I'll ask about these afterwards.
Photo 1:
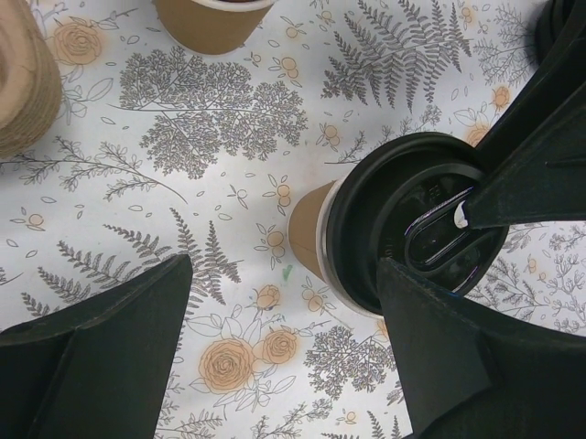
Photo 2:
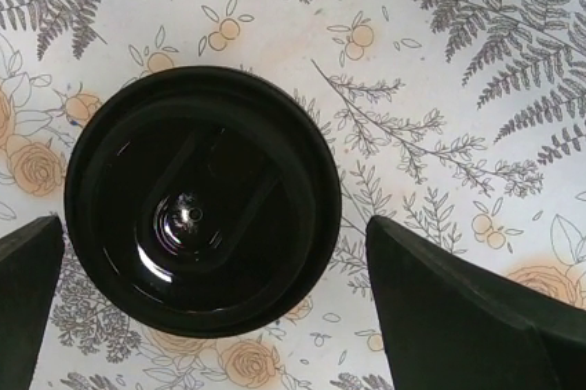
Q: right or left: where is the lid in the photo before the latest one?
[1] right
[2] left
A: [1] right
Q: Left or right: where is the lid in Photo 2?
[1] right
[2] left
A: [2] left
